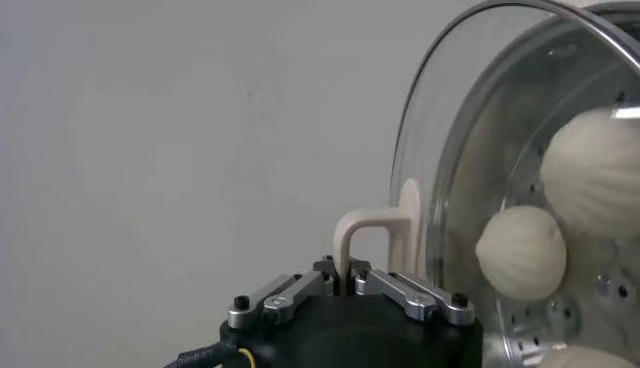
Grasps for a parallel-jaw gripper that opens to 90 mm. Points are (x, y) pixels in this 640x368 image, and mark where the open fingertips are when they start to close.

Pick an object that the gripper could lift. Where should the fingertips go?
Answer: [[518, 198], [518, 306]]

